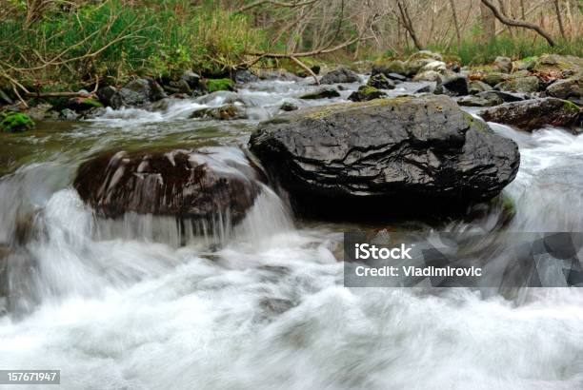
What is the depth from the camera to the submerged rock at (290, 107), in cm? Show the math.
Edges: (280, 105), (298, 108)
Actual size across the line of sight ≈ 25.2 cm
Size in pixels = √((298 − 280)² + (108 − 105)²) = 18 px
Focal length ≈ 510 px
Distance from the camera = focal length × actual size / size in pixels = 510 × 25.2 / 18 = 714.0 cm
